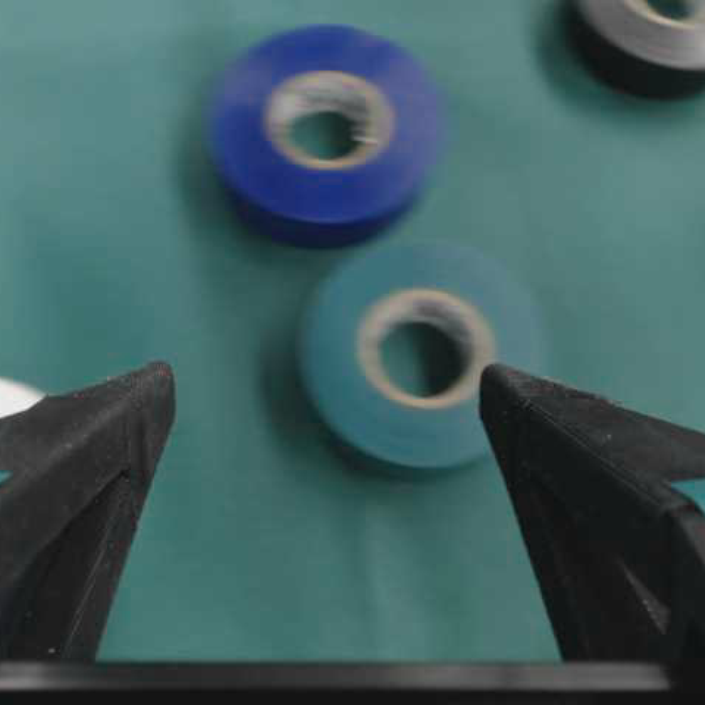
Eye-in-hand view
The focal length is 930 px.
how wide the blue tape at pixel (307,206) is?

Close to 0.072 m.

